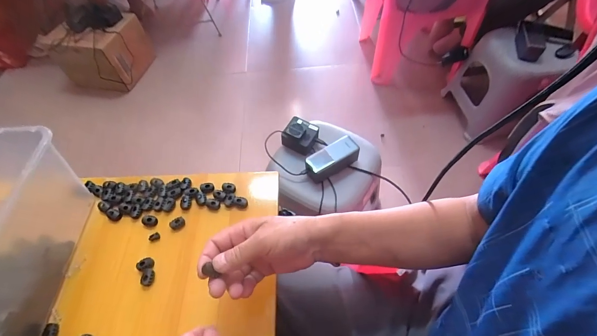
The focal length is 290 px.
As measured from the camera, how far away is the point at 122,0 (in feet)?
5.141

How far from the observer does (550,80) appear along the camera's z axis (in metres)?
0.907

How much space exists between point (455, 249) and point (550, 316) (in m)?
0.144

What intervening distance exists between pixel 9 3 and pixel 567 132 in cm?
208.9

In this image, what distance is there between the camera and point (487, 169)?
1.003 meters

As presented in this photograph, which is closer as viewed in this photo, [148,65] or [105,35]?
[105,35]

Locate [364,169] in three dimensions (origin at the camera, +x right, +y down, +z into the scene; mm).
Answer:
(165, 3, 727)

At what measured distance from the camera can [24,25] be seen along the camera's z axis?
1.466 meters

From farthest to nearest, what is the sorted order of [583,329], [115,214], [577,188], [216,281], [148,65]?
[148,65]
[115,214]
[216,281]
[577,188]
[583,329]

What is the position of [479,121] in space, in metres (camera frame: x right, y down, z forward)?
(0.628, -0.163, 1.012)

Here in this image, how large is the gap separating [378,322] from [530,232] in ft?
0.815

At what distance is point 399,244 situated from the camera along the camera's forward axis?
35.8 cm

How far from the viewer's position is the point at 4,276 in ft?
1.233

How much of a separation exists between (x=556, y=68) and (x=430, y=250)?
94.5cm

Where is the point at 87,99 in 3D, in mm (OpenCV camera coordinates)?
(-1038, -338, 1433)

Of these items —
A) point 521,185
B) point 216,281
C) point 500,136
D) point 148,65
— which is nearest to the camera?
point 521,185

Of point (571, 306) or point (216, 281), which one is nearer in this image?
point (571, 306)

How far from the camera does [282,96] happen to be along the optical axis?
1489 millimetres

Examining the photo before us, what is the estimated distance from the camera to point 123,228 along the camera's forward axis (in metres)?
0.451

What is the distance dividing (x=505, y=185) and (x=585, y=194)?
88 mm

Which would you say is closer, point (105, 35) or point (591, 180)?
point (591, 180)

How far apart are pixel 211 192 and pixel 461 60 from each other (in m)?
1.078

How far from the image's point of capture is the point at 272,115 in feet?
5.299
